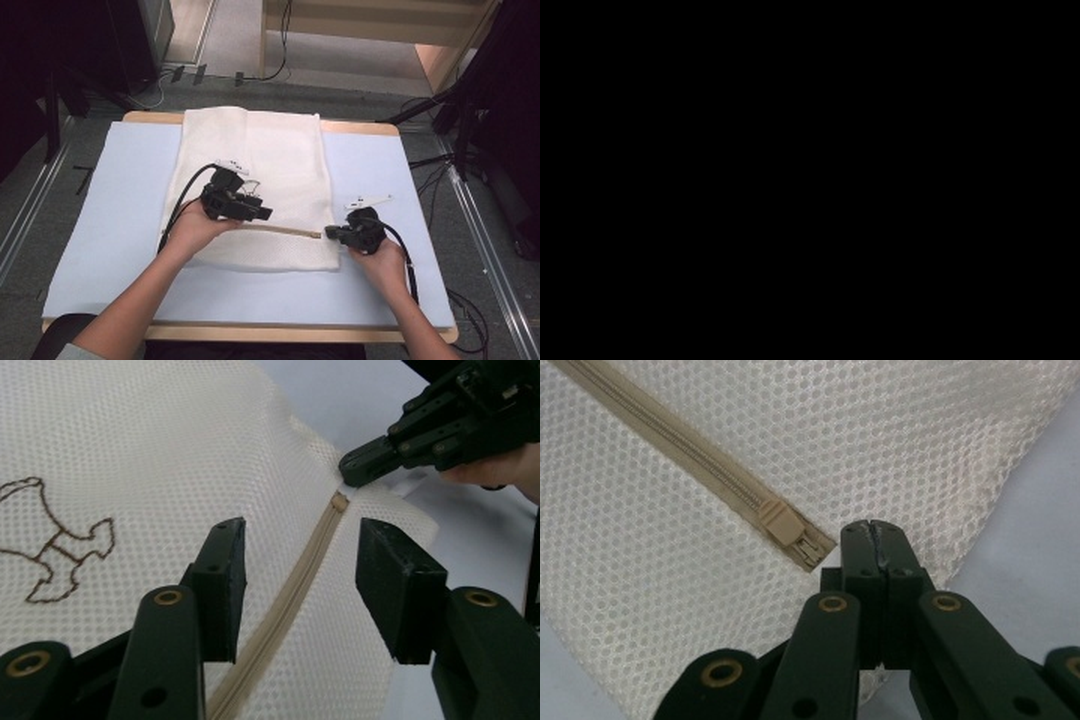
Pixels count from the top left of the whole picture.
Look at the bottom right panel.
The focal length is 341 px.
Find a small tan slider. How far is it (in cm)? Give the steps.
Pixel: (786, 523)
Opposite edges: (763, 504), (797, 538)
Apparent span = √((797 - 763)² + (538 - 504)²) = 48 px
Physical span ≈ 1.5 cm
Depth = focal length × physical span / apparent span = 341 × 1.5 / 48 = 10.7 cm
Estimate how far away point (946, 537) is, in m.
0.098
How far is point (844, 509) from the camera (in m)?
0.103
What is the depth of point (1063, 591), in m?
0.103
